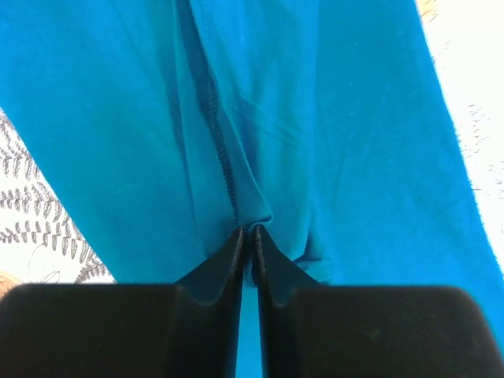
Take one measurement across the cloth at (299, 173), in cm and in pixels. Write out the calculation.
Actual span ≈ 22.2 cm
Edge pixels: (44, 173), (465, 173)
Span in pixels = 465 − 44 = 421 px
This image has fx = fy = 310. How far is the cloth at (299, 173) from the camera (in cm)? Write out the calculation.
Depth = focal length × actual span / span in pixels = 310 × 22.2 / 421 = 16.3 cm
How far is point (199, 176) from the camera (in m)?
0.15
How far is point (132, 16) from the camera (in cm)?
14.2
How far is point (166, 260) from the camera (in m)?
0.17
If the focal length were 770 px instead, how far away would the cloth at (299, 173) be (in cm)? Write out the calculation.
Depth = focal length × actual span / span in pixels = 770 × 22.2 / 421 = 40.6 cm
